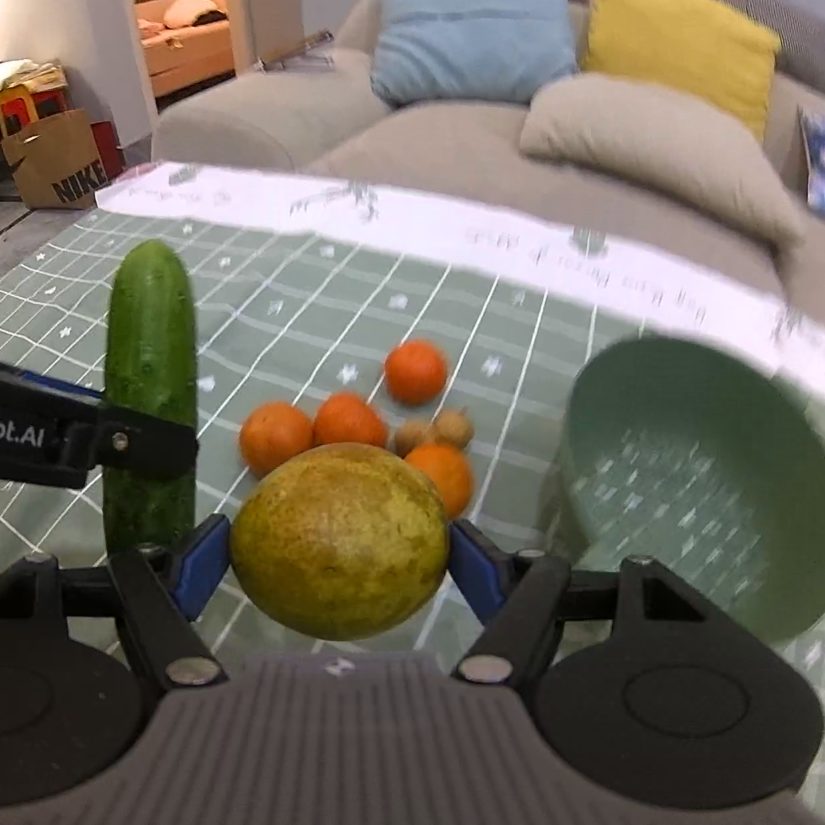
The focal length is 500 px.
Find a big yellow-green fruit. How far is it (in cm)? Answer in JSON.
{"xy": [339, 543], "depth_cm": 11.2}
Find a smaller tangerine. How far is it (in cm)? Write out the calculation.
Pixel: (346, 417)
Edges: (316, 417), (381, 419)
Apparent span = √((381 − 316)² + (419 − 417)²) = 65 px
True span ≈ 3.8 cm
Distance = focal length × true span / apparent span = 500 × 3.8 / 65 = 29.2 cm
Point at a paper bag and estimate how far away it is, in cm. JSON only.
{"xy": [54, 159], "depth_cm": 146.8}
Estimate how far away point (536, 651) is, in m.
0.06
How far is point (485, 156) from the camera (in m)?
0.62
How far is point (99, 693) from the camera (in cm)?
4.8
